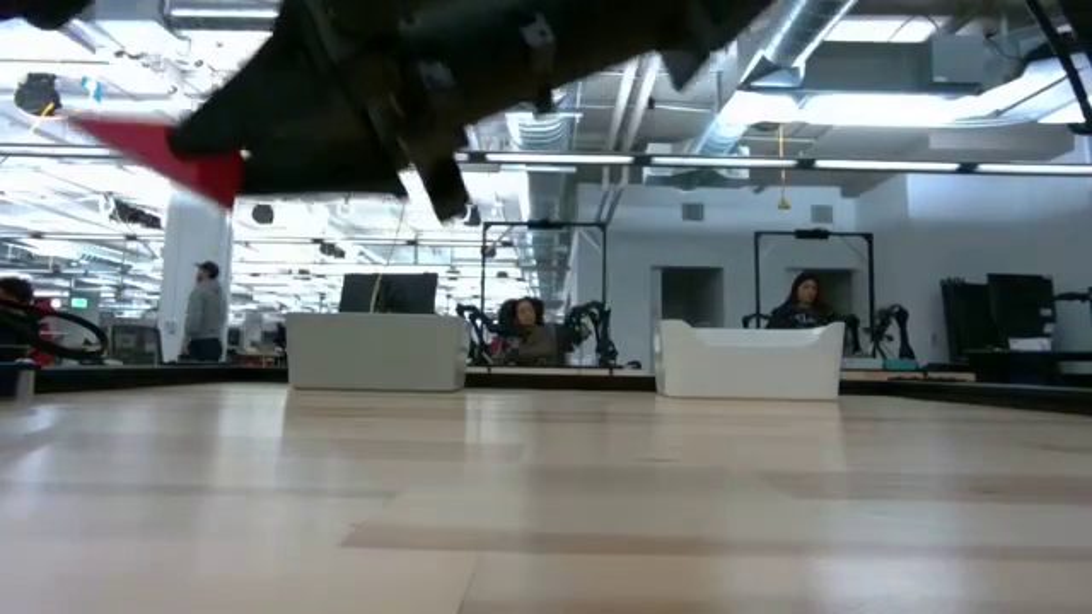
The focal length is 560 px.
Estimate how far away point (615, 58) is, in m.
0.237
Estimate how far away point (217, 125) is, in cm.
20.5
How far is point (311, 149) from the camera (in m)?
0.242
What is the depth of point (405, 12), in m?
0.169
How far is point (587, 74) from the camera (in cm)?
23.9
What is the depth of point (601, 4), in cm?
21.5
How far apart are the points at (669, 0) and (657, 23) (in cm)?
0.9
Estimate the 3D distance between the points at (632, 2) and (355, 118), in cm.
11.6
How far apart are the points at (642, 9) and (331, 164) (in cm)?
14.4
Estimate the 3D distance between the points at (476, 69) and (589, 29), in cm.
4.7
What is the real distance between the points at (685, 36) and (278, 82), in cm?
16.1
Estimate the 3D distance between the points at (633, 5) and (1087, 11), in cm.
33.4
